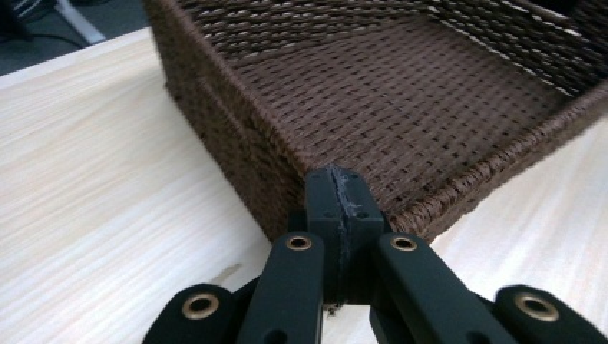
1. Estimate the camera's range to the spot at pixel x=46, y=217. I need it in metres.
0.228 m.
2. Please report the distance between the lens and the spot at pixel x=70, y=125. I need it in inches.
11.1 in.
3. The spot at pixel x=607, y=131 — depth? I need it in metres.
0.339 m.
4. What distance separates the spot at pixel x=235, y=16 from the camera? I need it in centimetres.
29.8 cm.
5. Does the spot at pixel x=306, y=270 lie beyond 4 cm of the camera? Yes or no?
Yes.
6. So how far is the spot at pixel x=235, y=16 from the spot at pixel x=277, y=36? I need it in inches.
2.2 in.
